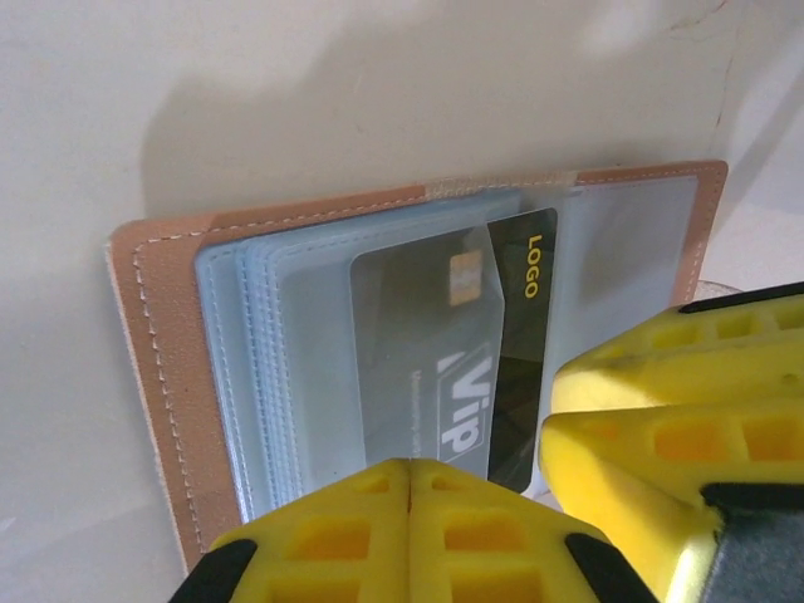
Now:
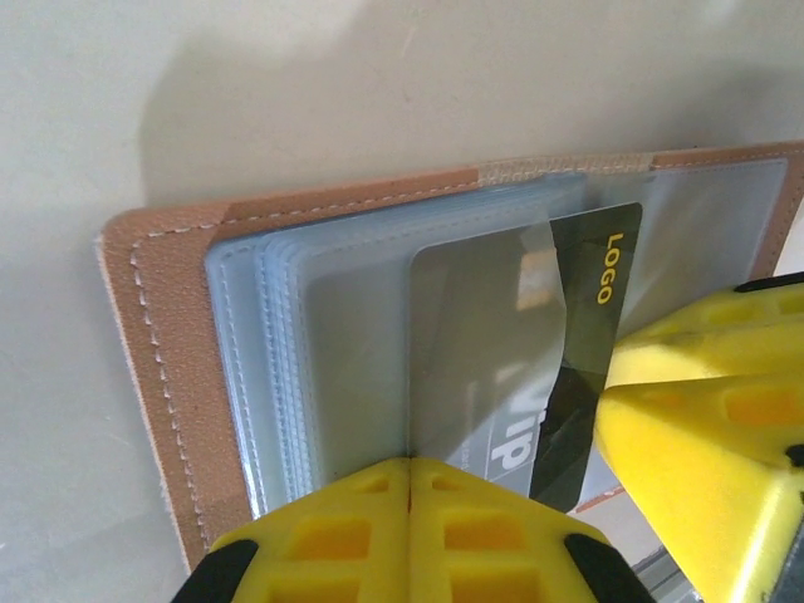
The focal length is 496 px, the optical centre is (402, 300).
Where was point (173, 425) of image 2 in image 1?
[167, 405]
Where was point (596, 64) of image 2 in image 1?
[523, 98]
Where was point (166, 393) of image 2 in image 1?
[161, 377]
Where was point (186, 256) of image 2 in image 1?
[179, 259]
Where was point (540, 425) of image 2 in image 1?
[485, 410]
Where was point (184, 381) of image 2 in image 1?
[176, 366]
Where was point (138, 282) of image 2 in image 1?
[139, 280]
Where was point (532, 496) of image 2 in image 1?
[487, 477]
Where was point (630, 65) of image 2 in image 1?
[553, 98]
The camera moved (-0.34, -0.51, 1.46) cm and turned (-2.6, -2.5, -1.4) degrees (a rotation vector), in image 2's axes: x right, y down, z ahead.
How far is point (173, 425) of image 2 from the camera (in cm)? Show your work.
In image 1: (167, 405)
Lens distortion: small
Without the rotation = (167, 405) rotated by (2.6, 2.5, 1.4) degrees = (193, 375)
Parallax in y = 375 - 425 = -50 px
Pixels from centre = 375 - 300 = 75 px
Depth = (focal length * move down - pixels from centre * move ahead) / parallax = (496 * (-0.51) - 75 * 1.46) / (-50) = (-252.96 - 109.5) / (-50) = -362.46 / (-50) = 7.2 cm
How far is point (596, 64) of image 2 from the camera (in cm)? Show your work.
In image 1: (523, 98)
Lens distortion: small
Without the rotation = (523, 98) rotated by (2.6, 2.5, 1.4) degrees = (554, 72)
Parallax in x = 554 - 596 = -42 px
Pixels from centre = 554 - 402 = 152 px
Depth = (focal length * move right - pixels from centre * move ahead) / parallax = (496 * (-0.34) - 152 * 1.46) / (-42) = (-168.64 - 221.92) / (-42) = -390.56 / (-42) = 9.3 cm
